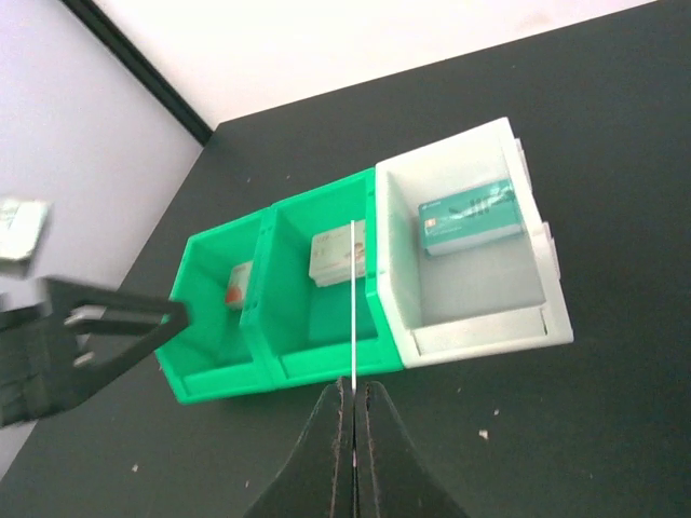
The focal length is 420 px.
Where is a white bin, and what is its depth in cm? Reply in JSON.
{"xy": [488, 299], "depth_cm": 35.3}
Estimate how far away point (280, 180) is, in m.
0.620
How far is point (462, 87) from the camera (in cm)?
53.1
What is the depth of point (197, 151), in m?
0.883
